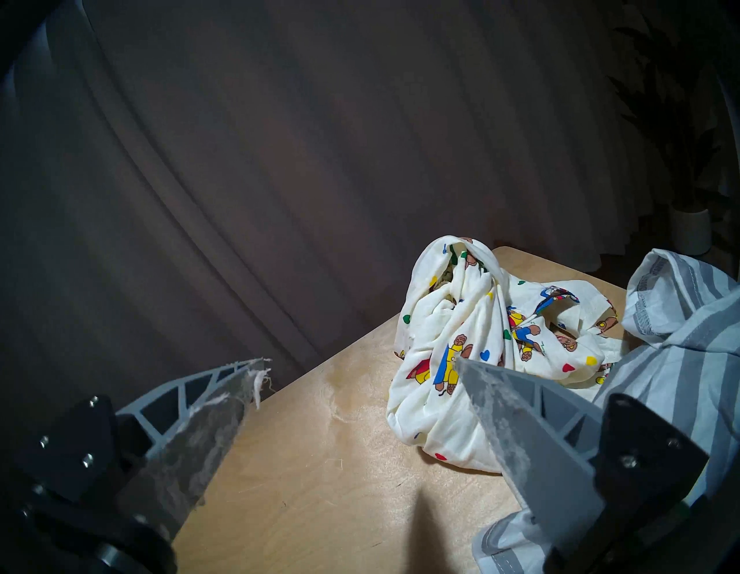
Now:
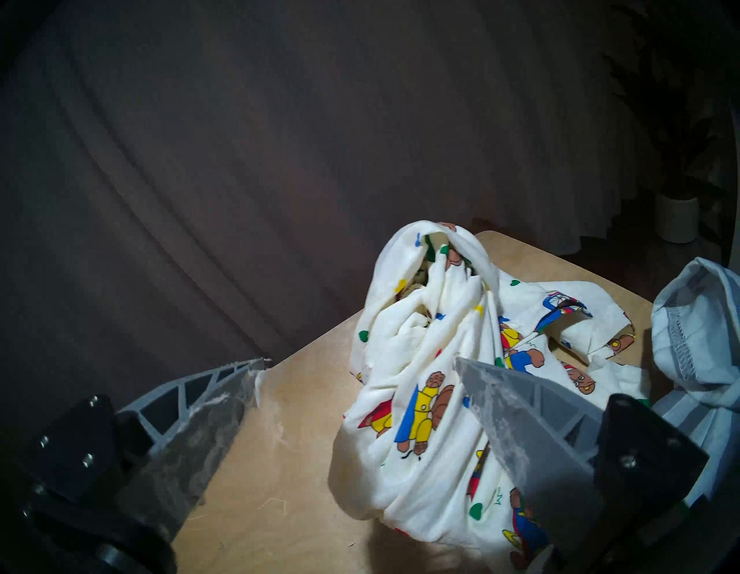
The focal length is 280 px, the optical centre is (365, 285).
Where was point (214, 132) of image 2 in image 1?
[261, 167]
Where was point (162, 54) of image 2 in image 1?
[211, 95]
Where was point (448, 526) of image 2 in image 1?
[475, 447]
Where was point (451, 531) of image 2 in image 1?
[477, 451]
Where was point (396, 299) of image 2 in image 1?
[430, 290]
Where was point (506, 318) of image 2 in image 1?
[513, 307]
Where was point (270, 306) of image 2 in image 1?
[306, 321]
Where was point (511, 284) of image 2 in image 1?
[518, 283]
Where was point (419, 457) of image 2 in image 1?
[450, 395]
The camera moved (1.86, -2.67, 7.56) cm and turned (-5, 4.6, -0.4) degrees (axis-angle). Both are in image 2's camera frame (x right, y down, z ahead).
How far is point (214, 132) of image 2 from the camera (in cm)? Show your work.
In image 1: (261, 167)
Lens distortion: too large to triangulate
Estimated depth ≈ 64.6 cm
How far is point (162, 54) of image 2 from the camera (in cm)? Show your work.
In image 1: (211, 95)
Lens distortion: too large to triangulate
Estimated depth ≈ 52.7 cm
